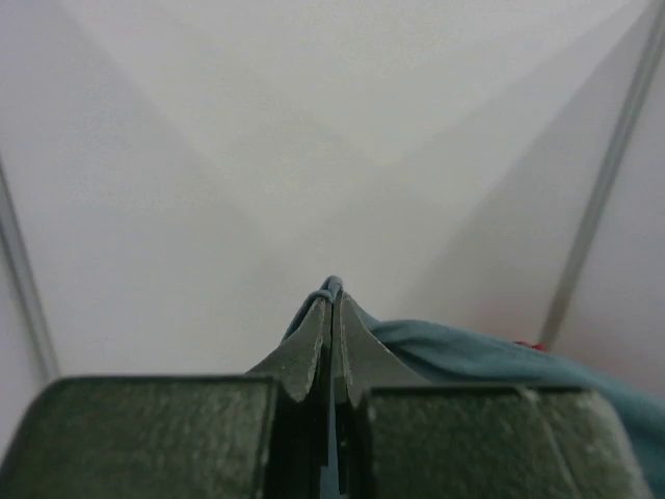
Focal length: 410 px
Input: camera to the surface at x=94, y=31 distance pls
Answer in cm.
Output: 56.6 cm.
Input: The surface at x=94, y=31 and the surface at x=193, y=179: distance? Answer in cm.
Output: 24.7 cm.
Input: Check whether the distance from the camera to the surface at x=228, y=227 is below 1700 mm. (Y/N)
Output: Y.
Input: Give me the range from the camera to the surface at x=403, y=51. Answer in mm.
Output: 708 mm.
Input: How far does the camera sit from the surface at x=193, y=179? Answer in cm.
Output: 70.1 cm.
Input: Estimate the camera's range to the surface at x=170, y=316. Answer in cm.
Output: 80.4 cm.
